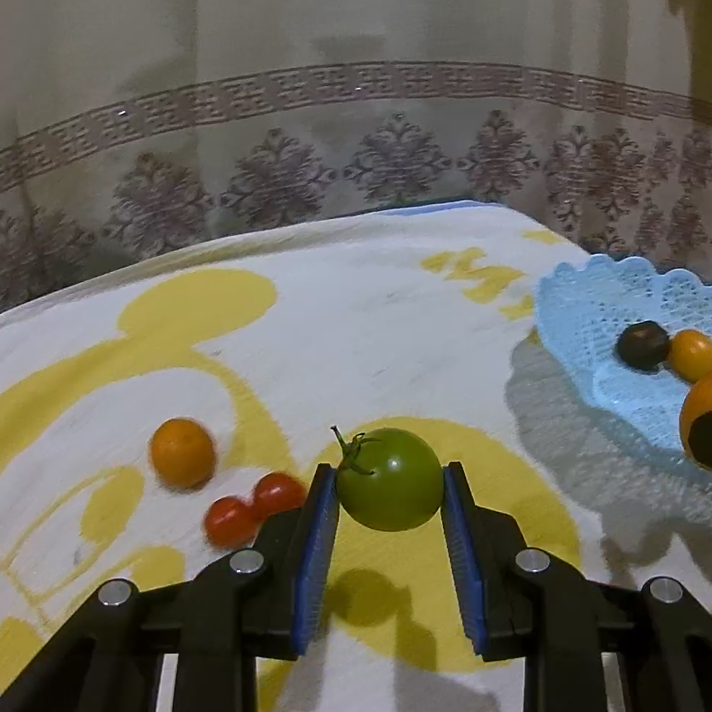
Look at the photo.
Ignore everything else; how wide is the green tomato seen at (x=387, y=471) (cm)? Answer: 2.8 cm
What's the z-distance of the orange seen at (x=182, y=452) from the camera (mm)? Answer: 221 mm
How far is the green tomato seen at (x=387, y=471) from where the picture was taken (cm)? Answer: 11.1 cm
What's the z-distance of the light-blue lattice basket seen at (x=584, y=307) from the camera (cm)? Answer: 30.7 cm
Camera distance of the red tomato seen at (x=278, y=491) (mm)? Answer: 207 mm
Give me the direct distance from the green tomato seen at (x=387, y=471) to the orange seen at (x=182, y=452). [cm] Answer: 15.8 cm
